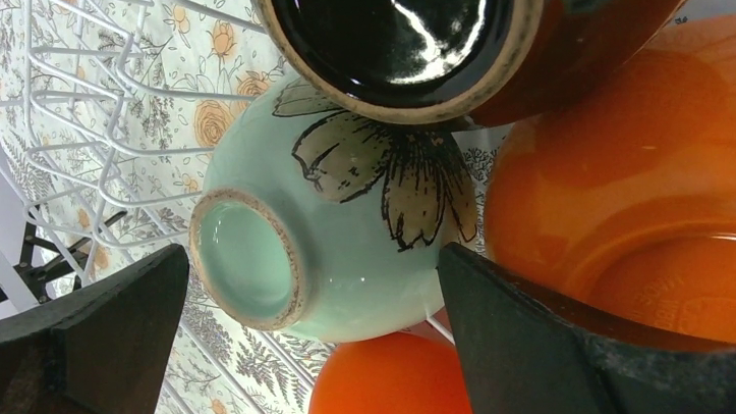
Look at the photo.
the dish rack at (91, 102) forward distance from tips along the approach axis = 7.9 in
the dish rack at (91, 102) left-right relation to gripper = left
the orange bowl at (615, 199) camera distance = 3.5 in
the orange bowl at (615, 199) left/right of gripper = right
